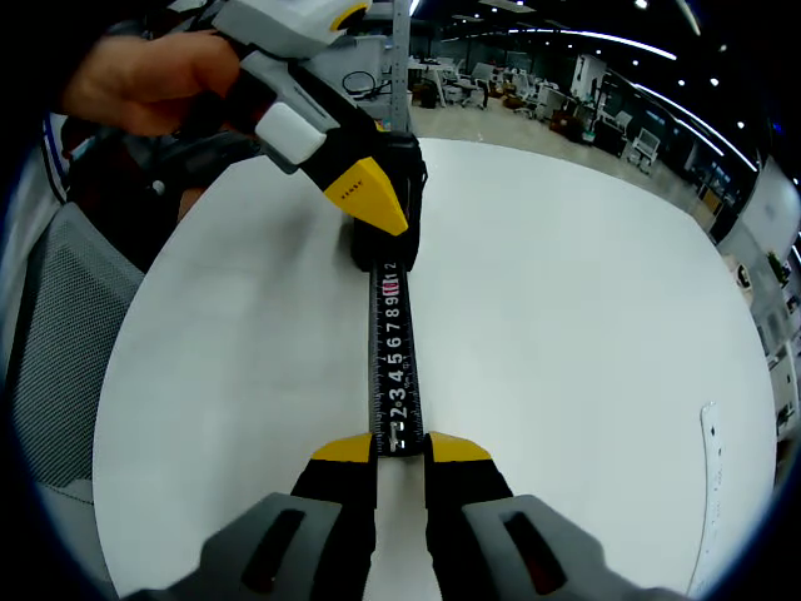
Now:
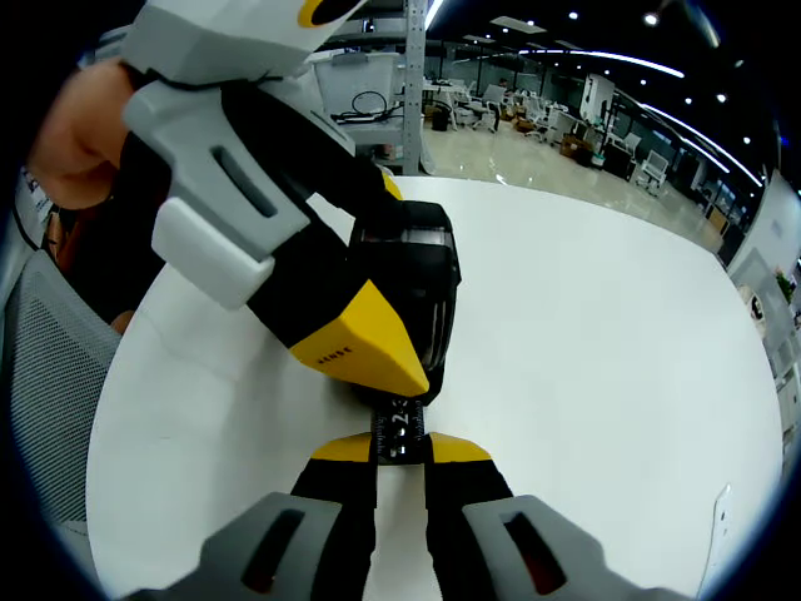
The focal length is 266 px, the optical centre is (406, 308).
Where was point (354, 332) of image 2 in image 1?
[363, 173]
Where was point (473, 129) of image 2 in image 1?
[462, 106]
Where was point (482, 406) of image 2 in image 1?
[454, 277]
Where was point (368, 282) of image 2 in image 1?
[370, 157]
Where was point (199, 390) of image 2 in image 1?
[226, 288]
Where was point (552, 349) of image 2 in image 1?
[512, 247]
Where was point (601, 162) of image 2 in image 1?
[591, 138]
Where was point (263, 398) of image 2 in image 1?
[283, 282]
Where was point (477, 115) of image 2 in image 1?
[466, 93]
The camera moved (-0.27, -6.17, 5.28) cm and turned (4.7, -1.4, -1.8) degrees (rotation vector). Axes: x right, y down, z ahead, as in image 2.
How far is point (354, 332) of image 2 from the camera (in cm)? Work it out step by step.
Same point in image 1: (363, 173)
Lens distortion: too large to triangulate
Depth ≈ 6.7 cm
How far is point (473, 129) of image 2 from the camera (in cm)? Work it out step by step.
Same point in image 1: (462, 106)
Lens distortion: too large to triangulate
Depth ≈ 350.6 cm
